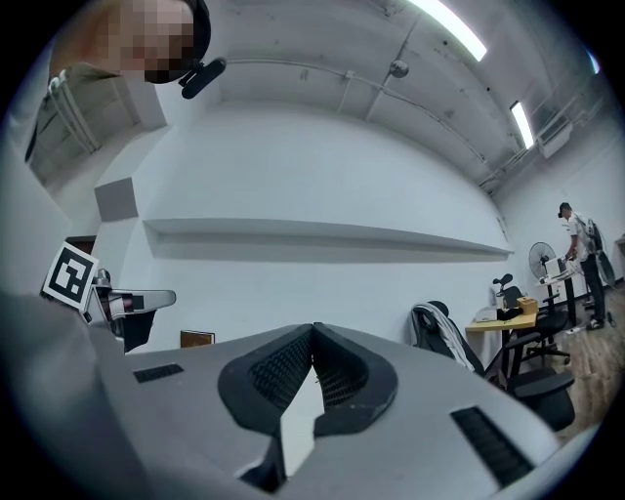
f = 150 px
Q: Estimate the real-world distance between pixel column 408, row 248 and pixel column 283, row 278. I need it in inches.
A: 34.3 in
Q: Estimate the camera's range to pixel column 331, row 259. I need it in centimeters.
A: 78.8 cm
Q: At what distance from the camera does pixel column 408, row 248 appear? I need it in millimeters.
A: 946 mm
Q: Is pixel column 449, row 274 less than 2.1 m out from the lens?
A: yep
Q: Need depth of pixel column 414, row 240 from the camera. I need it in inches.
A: 35.8 in
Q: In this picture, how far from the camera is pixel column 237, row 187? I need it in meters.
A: 0.647 m
